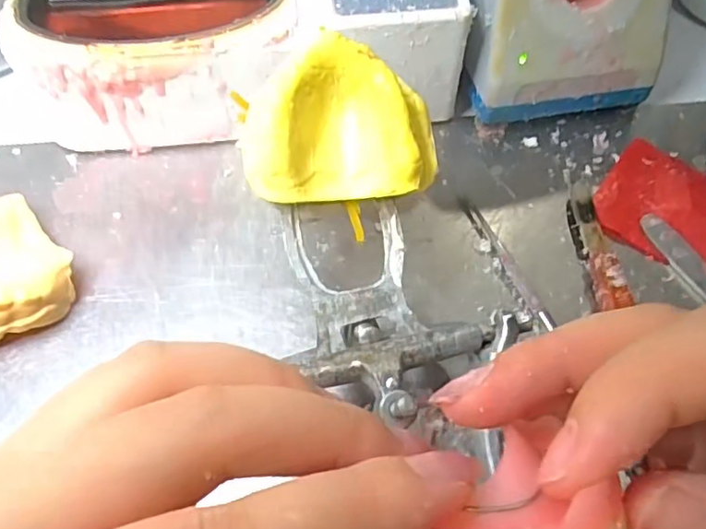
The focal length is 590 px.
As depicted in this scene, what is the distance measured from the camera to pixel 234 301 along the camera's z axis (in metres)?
0.23

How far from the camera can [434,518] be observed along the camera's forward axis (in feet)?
0.29

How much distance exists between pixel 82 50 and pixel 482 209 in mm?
172

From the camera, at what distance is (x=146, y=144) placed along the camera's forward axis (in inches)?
10.51

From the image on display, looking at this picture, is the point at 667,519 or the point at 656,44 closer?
the point at 667,519

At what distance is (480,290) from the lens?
0.23 m

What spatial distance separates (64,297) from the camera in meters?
0.22

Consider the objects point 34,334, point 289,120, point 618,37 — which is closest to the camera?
point 289,120

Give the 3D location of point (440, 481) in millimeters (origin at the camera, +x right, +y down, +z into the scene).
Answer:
(14, 34, 93)

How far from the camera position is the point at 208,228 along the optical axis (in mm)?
248

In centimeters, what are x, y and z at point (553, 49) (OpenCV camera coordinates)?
(8.6, -9.3, 25.3)

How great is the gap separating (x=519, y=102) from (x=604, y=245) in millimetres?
75

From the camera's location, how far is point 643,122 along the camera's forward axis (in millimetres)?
283

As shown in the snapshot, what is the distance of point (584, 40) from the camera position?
0.25 metres

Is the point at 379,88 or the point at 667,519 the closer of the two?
the point at 667,519

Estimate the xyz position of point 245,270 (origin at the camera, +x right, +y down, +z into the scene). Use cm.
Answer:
(-4.3, 0.2, 23.6)

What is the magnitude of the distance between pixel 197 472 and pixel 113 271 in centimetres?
16.5

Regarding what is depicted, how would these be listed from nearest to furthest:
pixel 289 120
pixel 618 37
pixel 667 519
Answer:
pixel 667 519
pixel 289 120
pixel 618 37

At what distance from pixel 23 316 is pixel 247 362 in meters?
0.14

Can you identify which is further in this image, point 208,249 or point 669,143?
point 669,143

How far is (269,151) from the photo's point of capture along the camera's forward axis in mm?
180

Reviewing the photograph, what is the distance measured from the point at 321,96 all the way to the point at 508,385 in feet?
0.38

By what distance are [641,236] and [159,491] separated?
0.22 m
